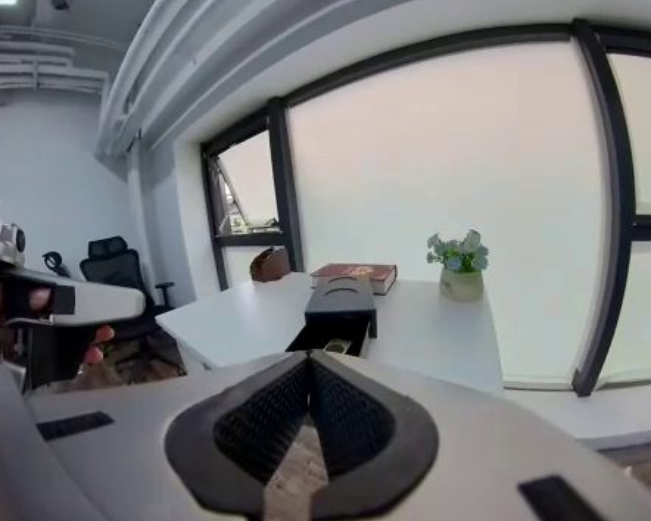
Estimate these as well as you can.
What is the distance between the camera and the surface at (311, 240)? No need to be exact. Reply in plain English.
Close to 136cm.

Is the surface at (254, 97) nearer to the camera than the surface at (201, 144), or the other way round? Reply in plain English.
The surface at (254, 97) is closer to the camera.

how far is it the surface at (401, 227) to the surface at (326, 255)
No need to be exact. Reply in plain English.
It's about 48cm.

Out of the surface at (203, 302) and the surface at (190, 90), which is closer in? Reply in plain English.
Should be the surface at (203, 302).

